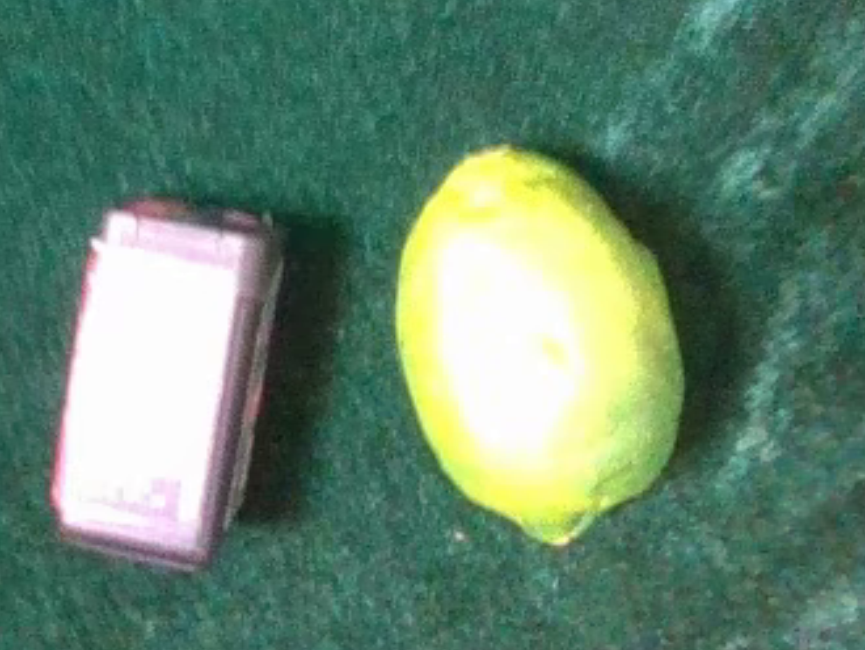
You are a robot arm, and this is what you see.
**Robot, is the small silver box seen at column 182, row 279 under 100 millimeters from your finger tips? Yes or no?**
no

